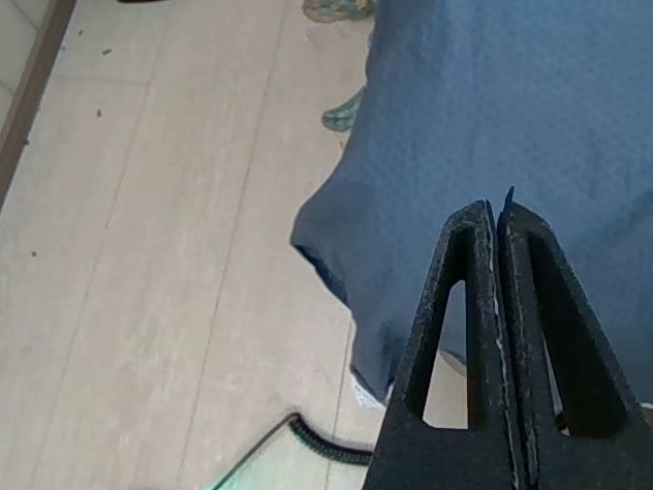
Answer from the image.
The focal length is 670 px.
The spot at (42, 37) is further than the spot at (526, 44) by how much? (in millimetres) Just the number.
666
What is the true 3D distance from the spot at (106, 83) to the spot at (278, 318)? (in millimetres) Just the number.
483
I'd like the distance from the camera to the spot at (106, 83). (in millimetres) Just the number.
1123
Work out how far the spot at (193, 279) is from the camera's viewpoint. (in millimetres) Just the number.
986
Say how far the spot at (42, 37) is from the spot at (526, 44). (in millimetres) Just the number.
871
